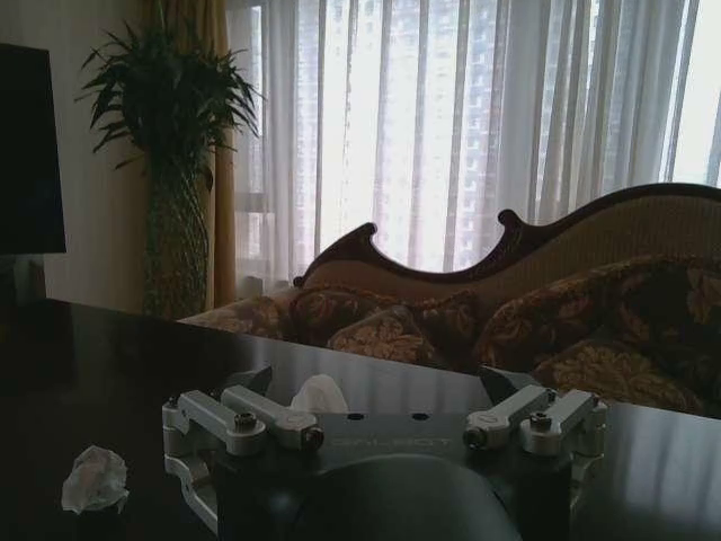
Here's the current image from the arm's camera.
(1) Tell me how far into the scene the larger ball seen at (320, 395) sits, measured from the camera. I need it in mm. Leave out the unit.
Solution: 327
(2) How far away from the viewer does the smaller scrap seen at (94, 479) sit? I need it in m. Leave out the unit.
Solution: 0.261
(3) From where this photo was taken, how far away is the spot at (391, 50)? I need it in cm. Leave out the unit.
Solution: 225.4
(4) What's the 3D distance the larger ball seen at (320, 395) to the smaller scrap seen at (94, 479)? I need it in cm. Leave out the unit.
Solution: 15.0
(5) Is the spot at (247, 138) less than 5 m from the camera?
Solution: Yep.
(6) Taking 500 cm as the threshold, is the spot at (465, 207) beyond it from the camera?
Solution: Nope.
